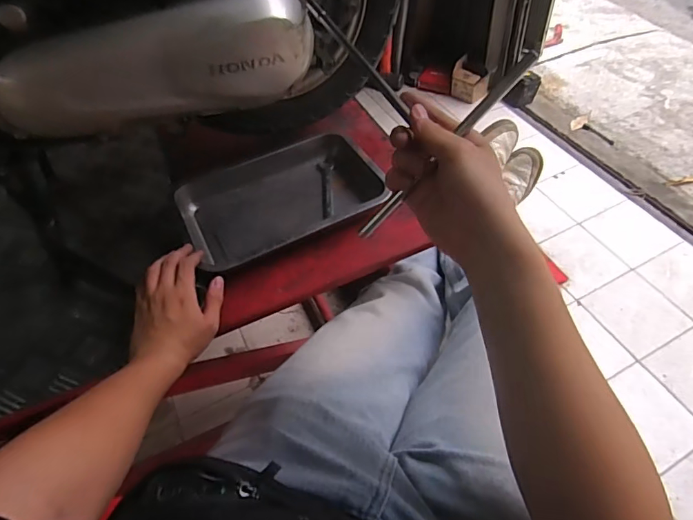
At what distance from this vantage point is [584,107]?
1831 millimetres

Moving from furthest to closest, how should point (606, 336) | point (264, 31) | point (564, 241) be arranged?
point (564, 241) → point (606, 336) → point (264, 31)

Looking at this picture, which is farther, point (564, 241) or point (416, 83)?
point (416, 83)

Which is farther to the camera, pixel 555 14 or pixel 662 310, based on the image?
pixel 555 14

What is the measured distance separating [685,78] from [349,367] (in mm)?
2258

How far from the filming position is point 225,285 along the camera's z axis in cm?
62.3

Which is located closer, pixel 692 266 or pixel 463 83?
pixel 692 266

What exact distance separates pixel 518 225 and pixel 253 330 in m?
0.963

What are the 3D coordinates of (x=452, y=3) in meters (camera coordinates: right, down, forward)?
(0.397, -0.960, 1.726)

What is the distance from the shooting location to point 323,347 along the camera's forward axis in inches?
22.50

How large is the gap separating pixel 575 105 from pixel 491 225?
182.2 cm

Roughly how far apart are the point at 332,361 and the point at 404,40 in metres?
1.720

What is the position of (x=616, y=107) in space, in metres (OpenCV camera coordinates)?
(1.099, -0.622, 1.841)

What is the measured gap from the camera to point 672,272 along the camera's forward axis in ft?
4.002

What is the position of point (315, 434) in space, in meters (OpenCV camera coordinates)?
(-0.029, 0.166, 0.446)

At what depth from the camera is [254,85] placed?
56.0 cm

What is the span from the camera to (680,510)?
0.880m

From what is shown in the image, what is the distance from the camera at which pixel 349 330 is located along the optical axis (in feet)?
2.013

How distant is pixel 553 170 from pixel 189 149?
47.55 inches

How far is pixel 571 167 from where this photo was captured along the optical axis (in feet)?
4.866

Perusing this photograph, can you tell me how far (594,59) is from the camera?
6.961 ft

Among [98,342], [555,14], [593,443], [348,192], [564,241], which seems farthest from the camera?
[555,14]

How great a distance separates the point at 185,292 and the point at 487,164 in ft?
1.310
